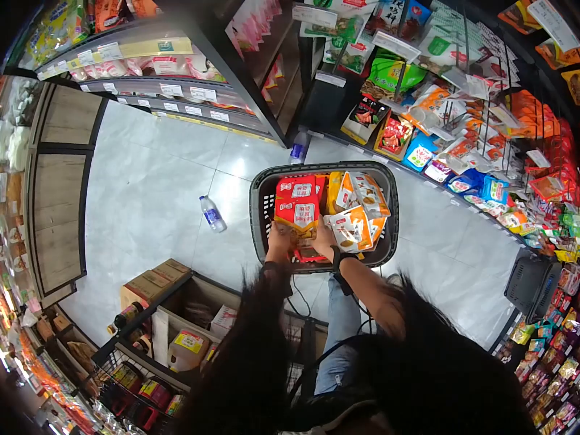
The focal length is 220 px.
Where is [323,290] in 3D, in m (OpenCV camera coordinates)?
(0.198, 0.440, 1.294)

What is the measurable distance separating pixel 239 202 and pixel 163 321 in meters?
0.744

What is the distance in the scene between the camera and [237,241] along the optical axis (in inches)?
47.66

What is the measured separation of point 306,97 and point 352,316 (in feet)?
3.287

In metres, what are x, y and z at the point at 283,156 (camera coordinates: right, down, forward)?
(-0.041, -0.347, 1.250)

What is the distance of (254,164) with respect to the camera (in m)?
1.205

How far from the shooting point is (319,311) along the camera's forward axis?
125.2 cm

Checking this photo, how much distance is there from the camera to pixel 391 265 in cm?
115.9

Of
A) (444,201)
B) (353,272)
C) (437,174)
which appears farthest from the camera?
(444,201)

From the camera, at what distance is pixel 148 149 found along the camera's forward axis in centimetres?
121.6

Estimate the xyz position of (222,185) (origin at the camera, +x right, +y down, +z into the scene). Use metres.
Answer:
(-0.381, -0.182, 1.210)

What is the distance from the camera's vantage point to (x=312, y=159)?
1218 millimetres

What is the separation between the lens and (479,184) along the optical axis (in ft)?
2.684

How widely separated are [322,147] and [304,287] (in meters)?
0.838

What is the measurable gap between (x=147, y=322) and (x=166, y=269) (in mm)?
390

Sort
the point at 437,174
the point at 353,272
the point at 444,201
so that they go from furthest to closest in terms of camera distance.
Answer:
the point at 444,201
the point at 437,174
the point at 353,272

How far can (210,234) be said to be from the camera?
48.69 inches

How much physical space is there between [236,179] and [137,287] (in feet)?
2.574

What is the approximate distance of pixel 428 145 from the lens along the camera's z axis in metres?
0.837

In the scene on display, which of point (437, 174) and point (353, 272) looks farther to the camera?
point (437, 174)

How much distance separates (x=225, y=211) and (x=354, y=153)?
0.755 meters

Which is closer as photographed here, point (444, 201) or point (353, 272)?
point (353, 272)
